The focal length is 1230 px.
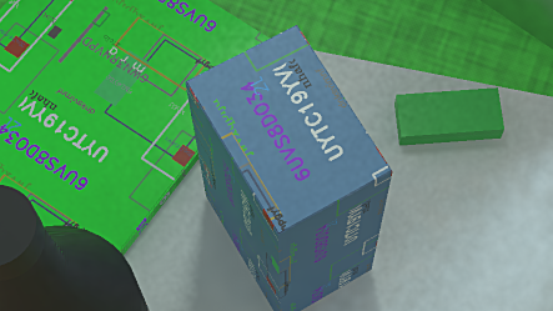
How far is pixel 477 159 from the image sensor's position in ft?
2.512

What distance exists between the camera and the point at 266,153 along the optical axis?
0.588m

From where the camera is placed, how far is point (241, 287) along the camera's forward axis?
2.419 ft

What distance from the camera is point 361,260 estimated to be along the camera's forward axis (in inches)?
27.77

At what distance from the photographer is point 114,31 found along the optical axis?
2.587ft

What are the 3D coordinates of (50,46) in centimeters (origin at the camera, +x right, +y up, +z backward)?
(-14.2, 6.9, -78.5)

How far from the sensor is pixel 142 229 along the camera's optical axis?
2.459 ft

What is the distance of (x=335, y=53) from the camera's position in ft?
2.606

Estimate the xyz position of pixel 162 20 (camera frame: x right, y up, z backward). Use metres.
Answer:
(-0.072, 0.086, -0.791)

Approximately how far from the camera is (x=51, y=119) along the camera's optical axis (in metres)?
0.767

